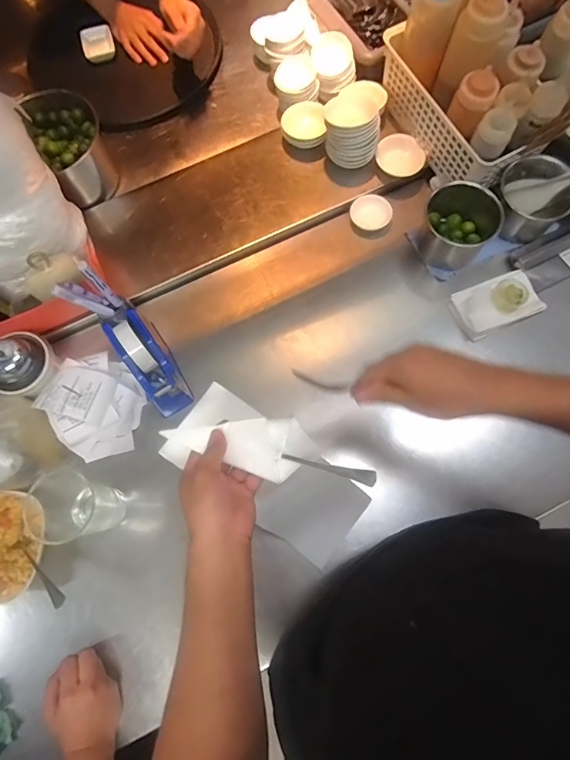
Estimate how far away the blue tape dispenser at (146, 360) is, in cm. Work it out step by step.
Edge pixels: (116, 311), (182, 410)
True span ≈ 18.5 cm
Span in pixels = √((182 − 116)² + (410 − 311)²) = 119 px
Focal length ≈ 450 px
Depth = focal length × true span / span in pixels = 450 × 18.5 / 119 = 70.0 cm
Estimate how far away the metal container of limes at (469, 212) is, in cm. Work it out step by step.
Edge pixels: (456, 181), (456, 271)
True span ≈ 14.9 cm
Span in pixels = 271 − 181 = 90 px
Depth = focal length × true span / span in pixels = 450 × 14.9 / 90 = 74.5 cm
